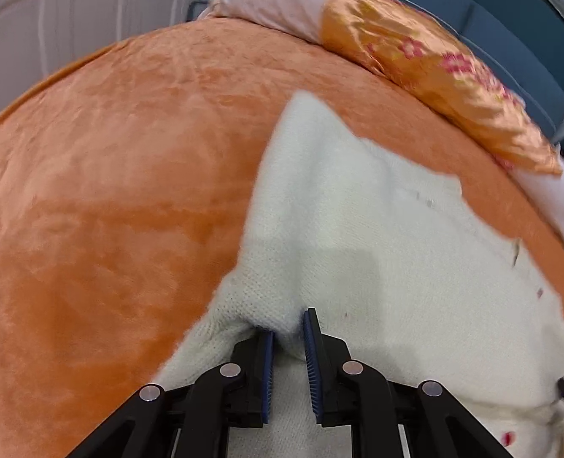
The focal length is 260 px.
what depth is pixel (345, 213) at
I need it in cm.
15.4 cm

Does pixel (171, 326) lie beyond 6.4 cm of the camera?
Yes

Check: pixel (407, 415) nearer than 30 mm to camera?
No

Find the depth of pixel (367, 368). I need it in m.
0.071 m

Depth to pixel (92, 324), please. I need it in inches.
3.5 in

